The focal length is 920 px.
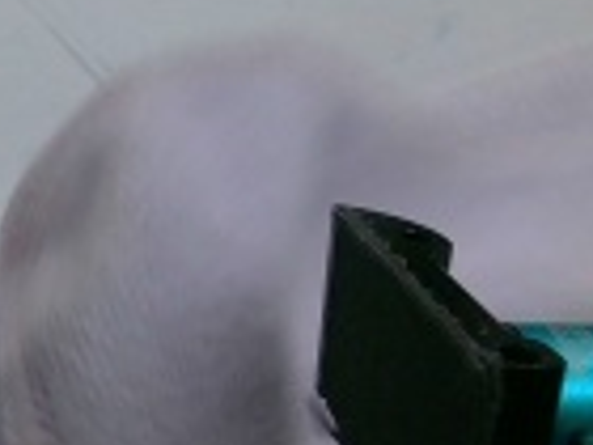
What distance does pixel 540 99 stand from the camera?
0.904 ft

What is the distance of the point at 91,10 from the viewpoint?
25.5 cm

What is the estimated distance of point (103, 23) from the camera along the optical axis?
0.829ft

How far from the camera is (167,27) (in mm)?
260

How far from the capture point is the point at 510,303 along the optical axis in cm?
21.1

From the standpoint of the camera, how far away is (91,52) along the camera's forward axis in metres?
0.24
